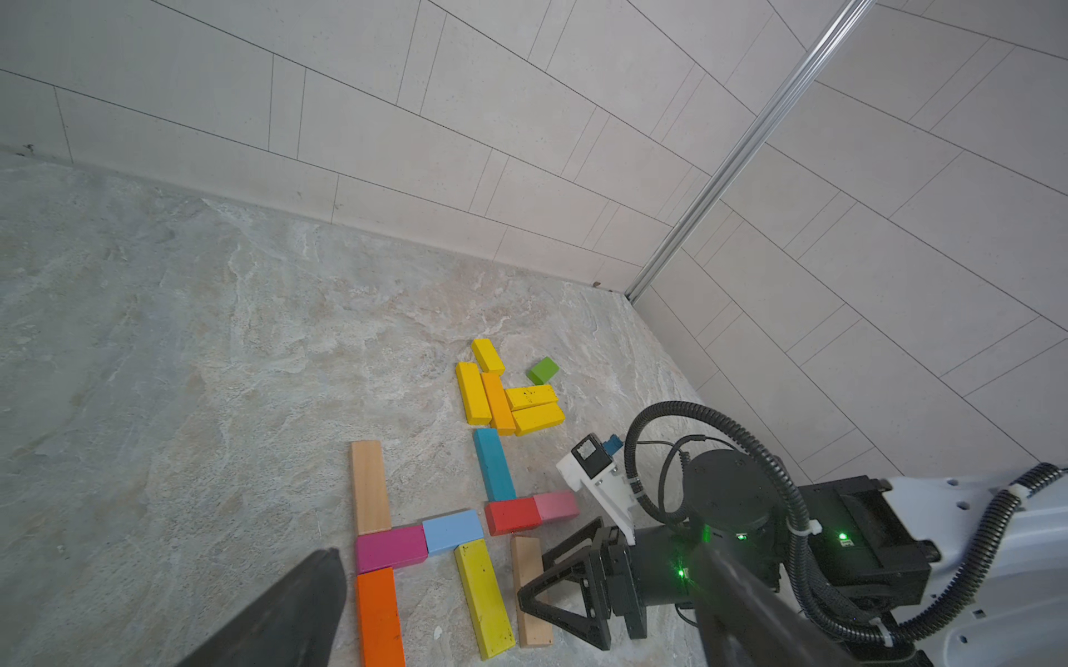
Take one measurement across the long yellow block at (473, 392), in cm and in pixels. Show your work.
Real span ≈ 8.9 cm
Edges: (466, 362), (481, 425)
Span in pixels = sqrt((481 - 466)^2 + (425 - 362)^2) = 65 px
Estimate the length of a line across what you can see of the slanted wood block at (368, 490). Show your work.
Real span ≈ 8.3 cm
Edges: (363, 441), (373, 532)
Span in pixels = sqrt((373 - 363)^2 + (532 - 441)^2) = 92 px
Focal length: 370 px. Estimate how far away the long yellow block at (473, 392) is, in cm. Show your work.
Depth = focal length * real span / span in pixels = 370 * 8.9 / 65 = 50.7 cm
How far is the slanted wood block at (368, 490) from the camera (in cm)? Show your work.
Depth = focal length * real span / span in pixels = 370 * 8.3 / 92 = 33.4 cm
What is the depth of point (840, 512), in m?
0.26
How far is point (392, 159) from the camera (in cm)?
60.1
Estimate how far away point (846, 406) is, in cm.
69.1
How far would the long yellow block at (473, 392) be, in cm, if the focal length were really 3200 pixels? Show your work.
Depth = focal length * real span / span in pixels = 3200 * 8.9 / 65 = 438.2 cm
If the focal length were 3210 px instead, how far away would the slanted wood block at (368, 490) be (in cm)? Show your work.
Depth = focal length * real span / span in pixels = 3210 * 8.3 / 92 = 289.6 cm
